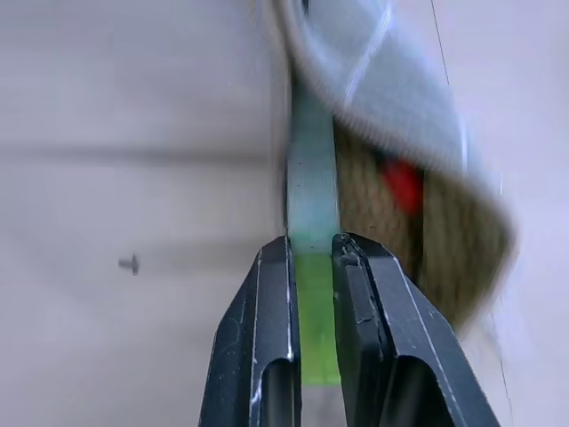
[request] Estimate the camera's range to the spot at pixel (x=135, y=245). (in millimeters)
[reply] 134 mm.
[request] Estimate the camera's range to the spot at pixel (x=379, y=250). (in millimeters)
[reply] 80 mm.
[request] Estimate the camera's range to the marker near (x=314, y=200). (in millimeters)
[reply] 99 mm.
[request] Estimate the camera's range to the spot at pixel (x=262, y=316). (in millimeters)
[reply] 64 mm.
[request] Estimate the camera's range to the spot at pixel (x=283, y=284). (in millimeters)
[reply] 71 mm.
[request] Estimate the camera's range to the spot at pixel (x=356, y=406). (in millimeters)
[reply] 66 mm.
